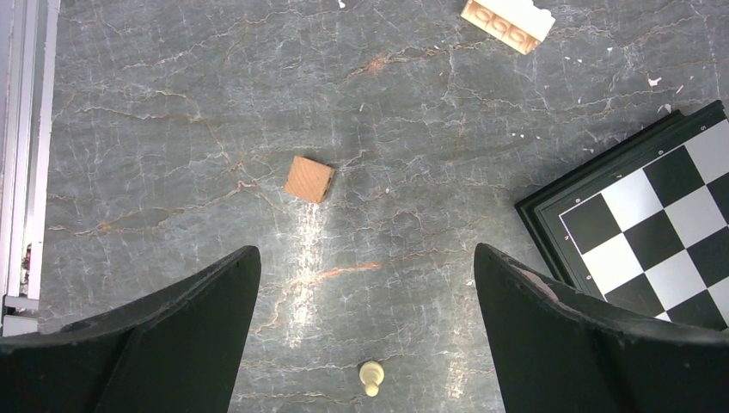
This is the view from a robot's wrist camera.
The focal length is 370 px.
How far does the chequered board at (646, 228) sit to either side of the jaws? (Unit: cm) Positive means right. 21.2
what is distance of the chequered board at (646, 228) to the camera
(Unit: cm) 27.9
